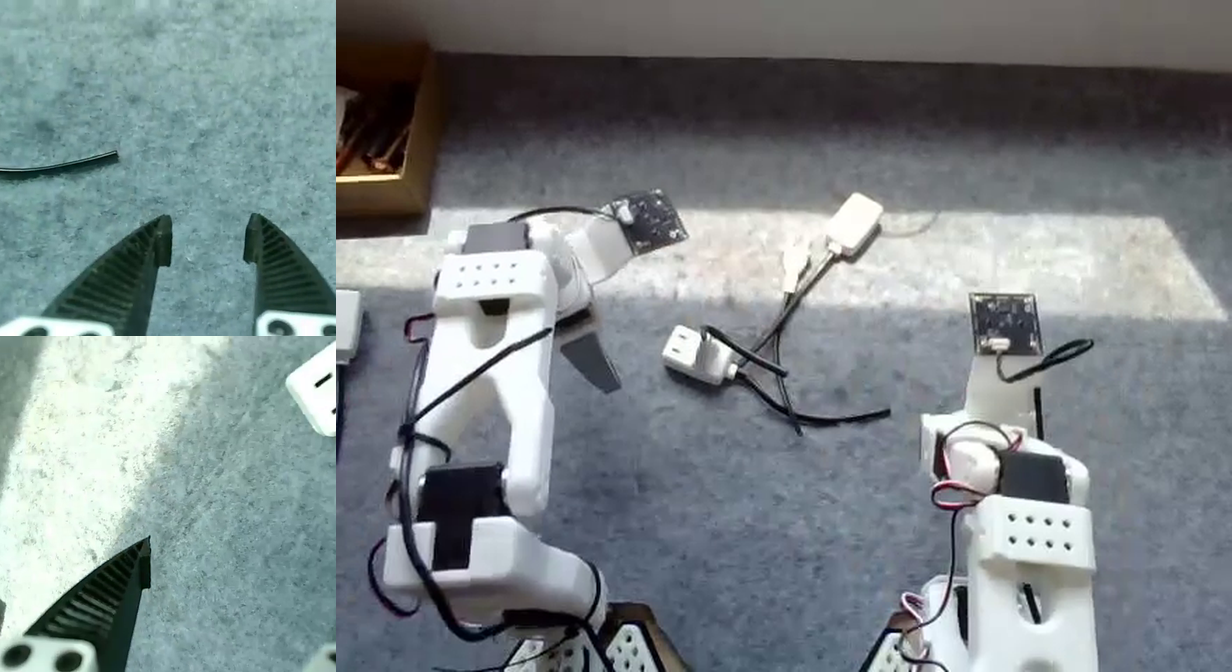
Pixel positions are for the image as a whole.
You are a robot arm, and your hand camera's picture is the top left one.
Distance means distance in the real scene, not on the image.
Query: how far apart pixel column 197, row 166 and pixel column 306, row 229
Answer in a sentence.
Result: Taking depth into account, pixel column 197, row 166 and pixel column 306, row 229 are 6.5cm apart.
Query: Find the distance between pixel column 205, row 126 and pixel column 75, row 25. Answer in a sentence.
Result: Taking depth into account, pixel column 205, row 126 and pixel column 75, row 25 are 8.2cm apart.
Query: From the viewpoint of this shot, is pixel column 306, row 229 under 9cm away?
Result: nope
